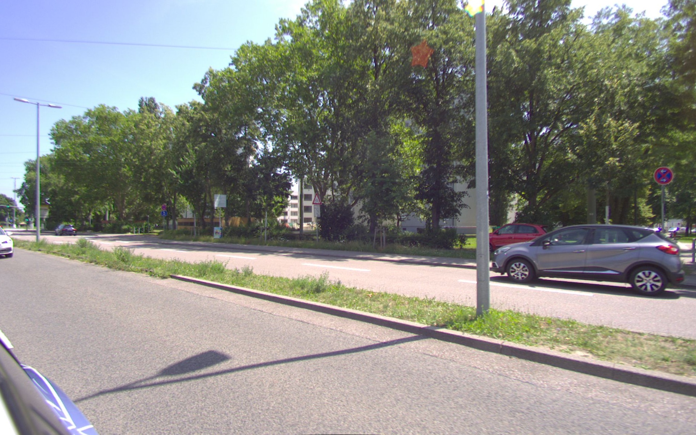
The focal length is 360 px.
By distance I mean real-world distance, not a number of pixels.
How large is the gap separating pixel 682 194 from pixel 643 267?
51355 mm

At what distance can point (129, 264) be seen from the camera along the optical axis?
11.0 metres

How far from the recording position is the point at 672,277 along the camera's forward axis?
749 centimetres

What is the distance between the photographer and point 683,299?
7.27m

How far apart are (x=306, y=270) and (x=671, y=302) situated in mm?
8323

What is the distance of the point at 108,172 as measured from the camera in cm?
5667

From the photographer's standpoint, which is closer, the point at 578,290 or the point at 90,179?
the point at 578,290

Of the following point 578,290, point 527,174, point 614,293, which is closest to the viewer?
point 614,293

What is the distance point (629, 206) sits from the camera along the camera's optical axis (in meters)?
24.5

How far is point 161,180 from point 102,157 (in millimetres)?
19474

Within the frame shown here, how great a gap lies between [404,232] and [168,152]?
30.2 meters

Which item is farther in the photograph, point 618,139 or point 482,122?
point 618,139

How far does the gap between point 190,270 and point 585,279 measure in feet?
31.8

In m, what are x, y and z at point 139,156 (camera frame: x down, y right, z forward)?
(-6.81, -23.81, 42.44)

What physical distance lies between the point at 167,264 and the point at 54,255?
8605 millimetres

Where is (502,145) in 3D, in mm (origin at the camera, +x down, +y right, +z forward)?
(-3371, 7876, 17854)

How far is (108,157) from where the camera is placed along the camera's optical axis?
58.5m

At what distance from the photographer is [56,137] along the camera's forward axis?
5444 cm

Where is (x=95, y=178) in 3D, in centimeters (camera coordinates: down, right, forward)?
(-538, -3597, 5271)

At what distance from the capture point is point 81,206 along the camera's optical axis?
2847 inches

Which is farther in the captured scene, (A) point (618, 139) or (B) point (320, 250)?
(B) point (320, 250)

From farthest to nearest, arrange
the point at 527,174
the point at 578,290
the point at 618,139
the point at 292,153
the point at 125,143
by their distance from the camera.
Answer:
the point at 125,143 → the point at 292,153 → the point at 527,174 → the point at 618,139 → the point at 578,290

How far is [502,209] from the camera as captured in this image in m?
50.4
